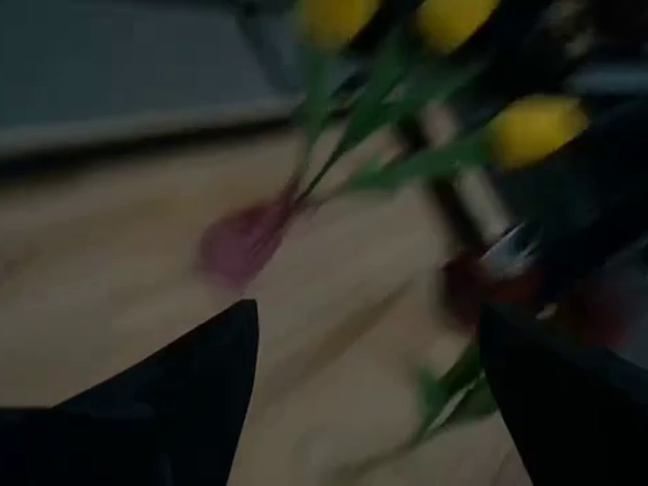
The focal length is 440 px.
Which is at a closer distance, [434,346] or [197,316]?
[197,316]

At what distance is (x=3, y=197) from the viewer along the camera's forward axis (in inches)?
13.95

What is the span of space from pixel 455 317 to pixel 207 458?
2.026 ft

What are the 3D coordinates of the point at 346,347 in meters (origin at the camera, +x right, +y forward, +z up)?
(0.026, 0.505, -0.121)

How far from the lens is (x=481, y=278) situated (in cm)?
70.4

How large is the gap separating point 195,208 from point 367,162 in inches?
11.82

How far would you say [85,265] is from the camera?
0.37 meters

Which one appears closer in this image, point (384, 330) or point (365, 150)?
point (384, 330)

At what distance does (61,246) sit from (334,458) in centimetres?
32.5

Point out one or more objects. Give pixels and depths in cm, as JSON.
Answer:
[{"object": "tulips", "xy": [532, 128], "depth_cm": 26.5}]

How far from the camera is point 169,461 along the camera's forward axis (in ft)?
0.20

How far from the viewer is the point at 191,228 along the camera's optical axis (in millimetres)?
444

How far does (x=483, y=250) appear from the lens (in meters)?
0.74

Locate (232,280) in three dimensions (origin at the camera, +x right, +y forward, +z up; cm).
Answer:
(-9.3, 45.2, -3.8)

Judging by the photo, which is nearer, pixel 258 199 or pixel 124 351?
pixel 124 351

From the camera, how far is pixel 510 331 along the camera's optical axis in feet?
0.29

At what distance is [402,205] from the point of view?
67.4 centimetres

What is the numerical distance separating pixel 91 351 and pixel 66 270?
0.231ft
